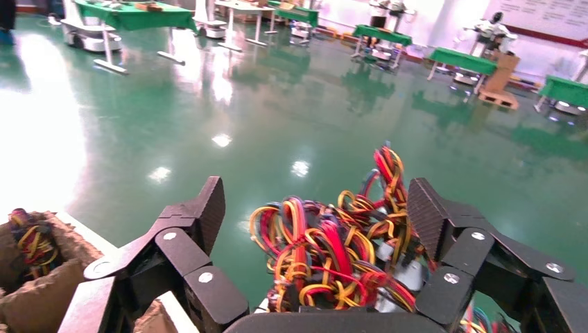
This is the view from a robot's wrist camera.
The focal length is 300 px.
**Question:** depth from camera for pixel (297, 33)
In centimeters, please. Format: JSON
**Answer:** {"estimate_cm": 637.3}

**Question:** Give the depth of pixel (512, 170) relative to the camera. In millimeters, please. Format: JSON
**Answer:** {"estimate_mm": 3035}

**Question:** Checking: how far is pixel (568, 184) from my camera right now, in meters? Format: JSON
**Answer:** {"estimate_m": 2.993}

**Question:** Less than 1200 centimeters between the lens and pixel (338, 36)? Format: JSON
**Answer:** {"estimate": true}

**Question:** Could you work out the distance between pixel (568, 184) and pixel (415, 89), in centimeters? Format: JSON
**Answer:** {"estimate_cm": 238.7}

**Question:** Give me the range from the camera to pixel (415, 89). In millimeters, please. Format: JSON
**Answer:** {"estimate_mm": 4722}

